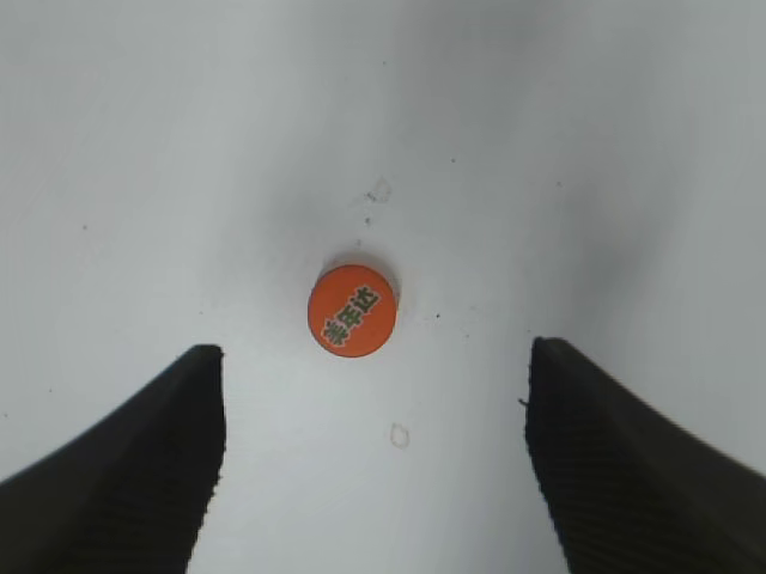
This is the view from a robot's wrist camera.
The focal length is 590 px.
Operator: How far is the cap at (351,309) from my fingertips? (in m)
Robot: 0.059
